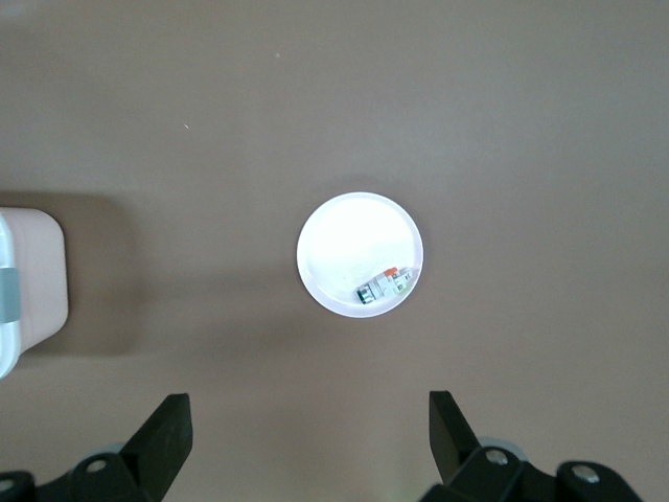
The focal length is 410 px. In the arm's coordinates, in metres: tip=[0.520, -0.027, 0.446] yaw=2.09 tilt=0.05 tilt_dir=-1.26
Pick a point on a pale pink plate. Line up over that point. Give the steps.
Pale pink plate: pixel (340, 247)
Spot straight below the gripper: (340, 260)
Error right in the image: about 0.000 m
Error up in the image: about 0.020 m
Image right, in the arm's axes = (cos(yaw), sin(yaw)) = (cos(2.09), sin(2.09)) = (-0.496, 0.868)
Image up, in the arm's axes = (-sin(yaw), cos(yaw)) = (-0.868, -0.496)
Move = error right * image right + error up * image up = 0.000 * (-0.496, 0.868) + 0.020 * (-0.868, -0.496) = (-0.017, -0.010) m
Goal = tip + move = (0.520, -0.027) + (-0.017, -0.010) = (0.503, -0.037) m
Length of the move = sqrt((-0.017)^2 + (-0.010)^2) = 0.01972 m
Lined up already (within 0.02 m)? 0.01972 < 0.02, so yes
